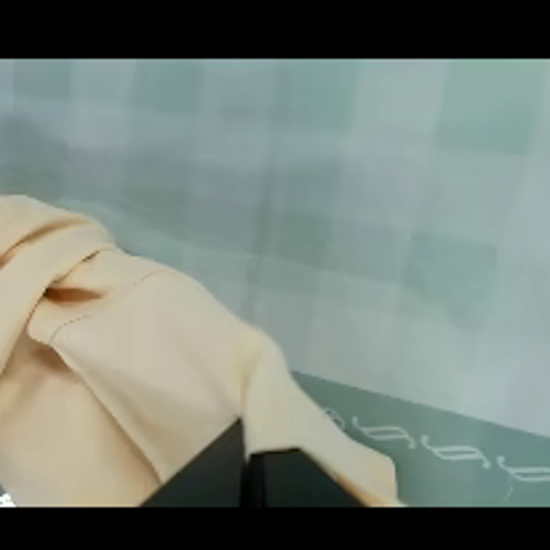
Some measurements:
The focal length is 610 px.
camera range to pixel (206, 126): 318 millimeters
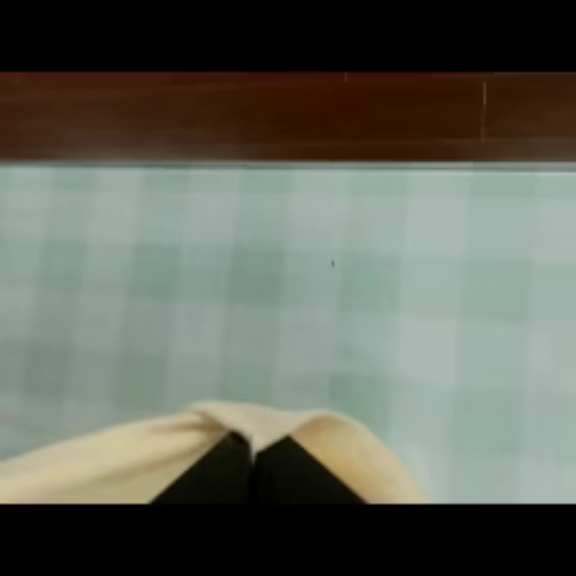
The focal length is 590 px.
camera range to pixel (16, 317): 448 millimeters
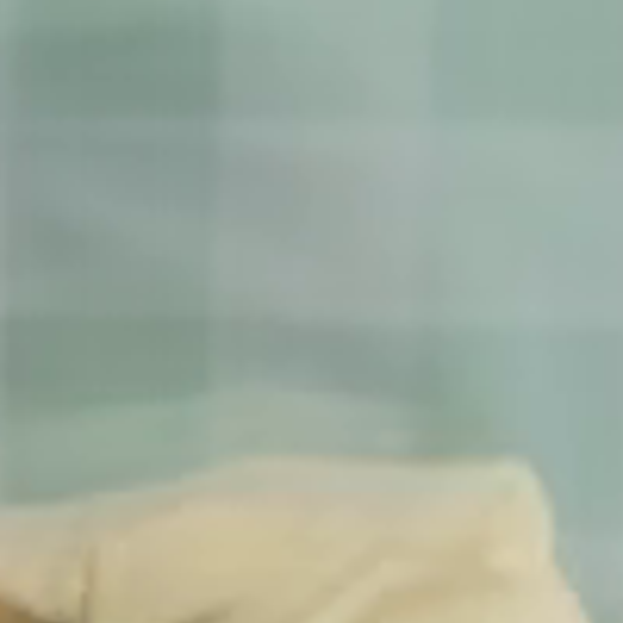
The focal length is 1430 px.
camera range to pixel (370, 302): 296 millimeters
